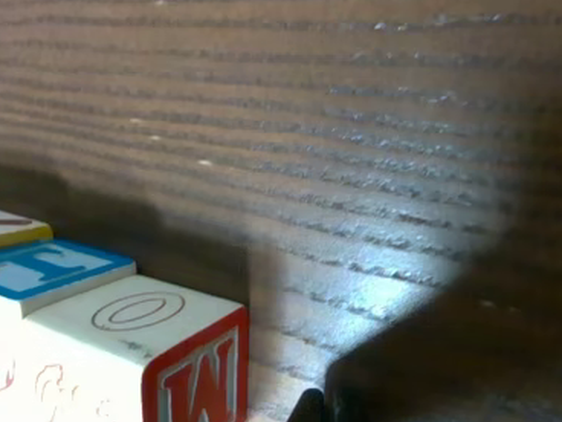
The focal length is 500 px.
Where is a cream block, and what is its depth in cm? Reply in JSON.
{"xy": [136, 346], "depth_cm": 8.2}
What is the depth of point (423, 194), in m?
0.080
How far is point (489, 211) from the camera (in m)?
0.076
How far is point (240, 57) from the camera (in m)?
0.090
